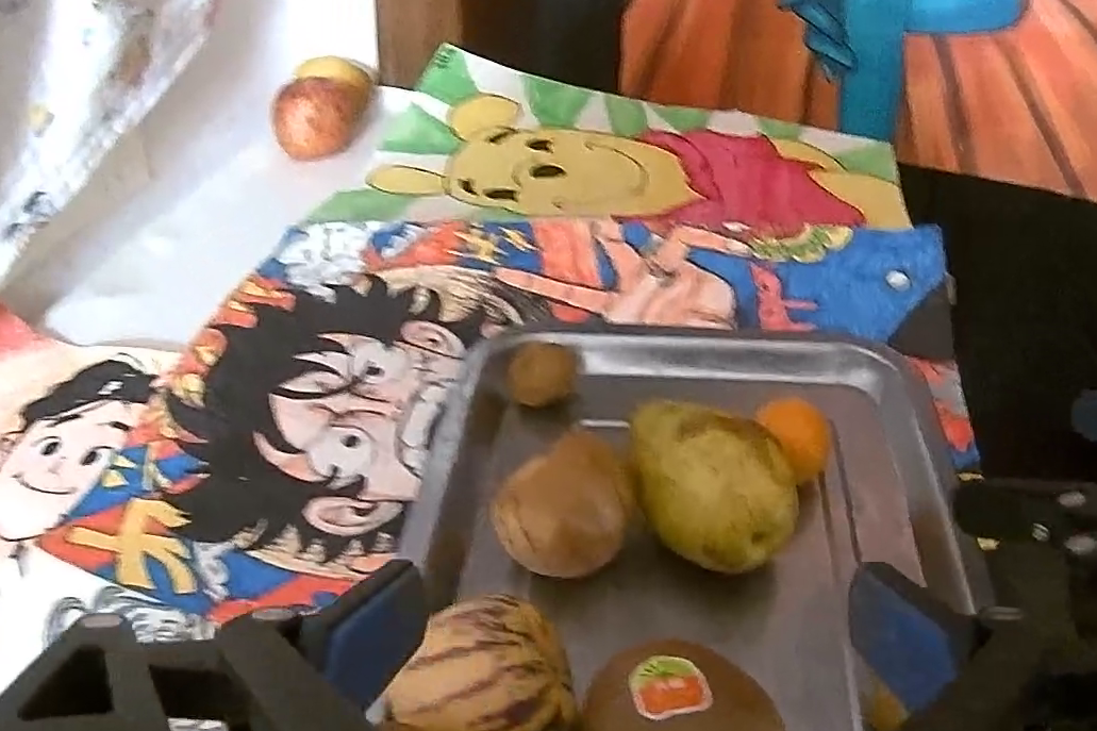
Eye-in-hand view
Any idea how wide the green-yellow pear at <711, 495> is? Roughly is fine. Answer: roughly 5 centimeters
How far off is the brown stickered fruit at <684, 718> from whoever took this picture? Roughly is fine. Answer: Close to 18 centimeters.
Nearer to camera: the green-yellow pear at <711, 495>, or the metal tray at <924, 484>? Answer: The green-yellow pear is in front.
